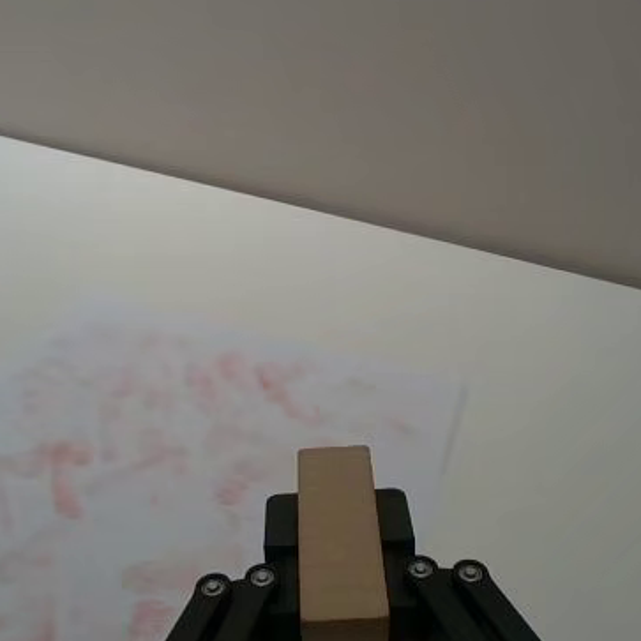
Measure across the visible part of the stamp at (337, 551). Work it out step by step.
Real size ≈ 1.7 cm
Endpoints: (299, 553), (382, 550)
Size in the image = sqrt((382 - 299)^2 + (553 - 550)^2) = 83 px
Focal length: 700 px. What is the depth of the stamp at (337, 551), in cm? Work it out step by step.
Distance = focal length * real size / size in the image = 700 * 1.7 / 83 = 14.3 cm
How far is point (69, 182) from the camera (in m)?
0.508
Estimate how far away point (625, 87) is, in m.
0.368
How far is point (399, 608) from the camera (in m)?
0.140
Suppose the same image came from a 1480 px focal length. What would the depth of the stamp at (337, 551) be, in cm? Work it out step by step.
Distance = focal length * real size / size in the image = 1480 * 1.7 / 83 = 30.3 cm
